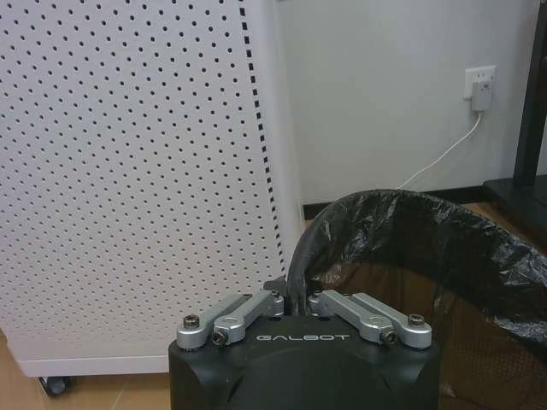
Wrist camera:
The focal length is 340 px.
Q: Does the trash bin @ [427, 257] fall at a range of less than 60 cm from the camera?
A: Yes.
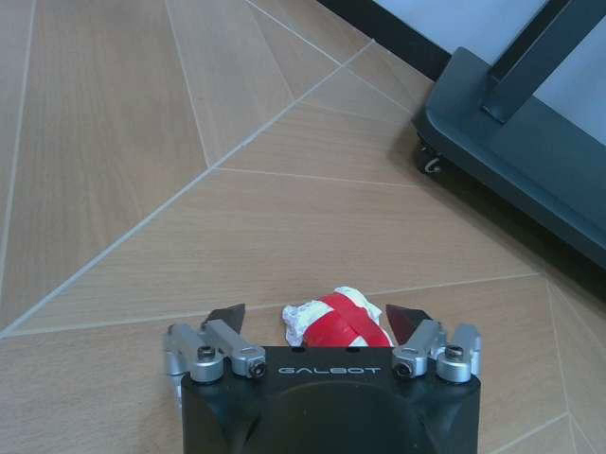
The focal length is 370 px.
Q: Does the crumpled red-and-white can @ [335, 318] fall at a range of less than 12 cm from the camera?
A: No.
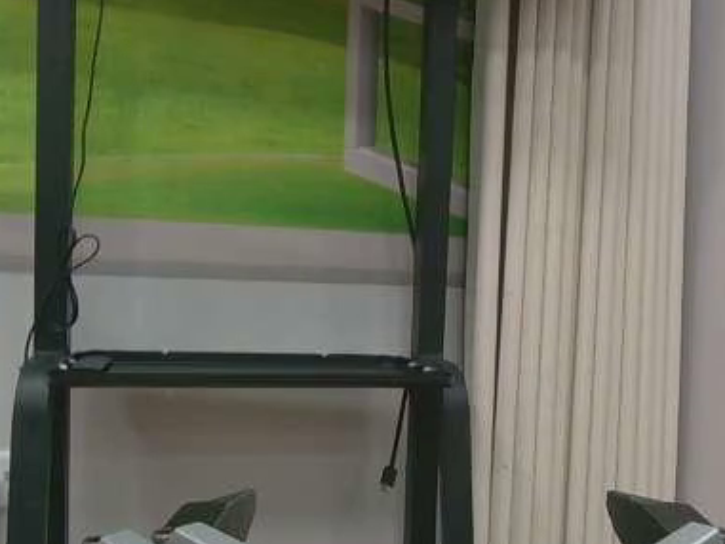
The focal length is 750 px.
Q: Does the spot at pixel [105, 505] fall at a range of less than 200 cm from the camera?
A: Yes.
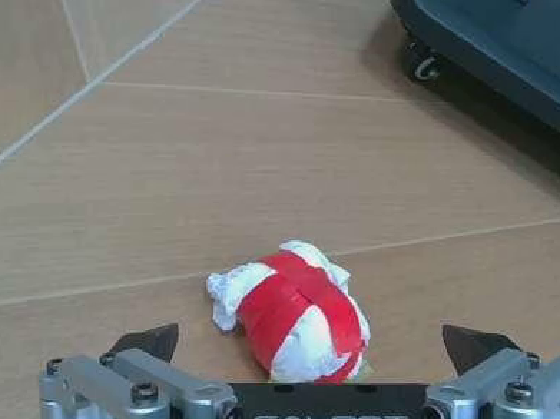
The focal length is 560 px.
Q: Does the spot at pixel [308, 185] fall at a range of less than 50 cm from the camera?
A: Yes.
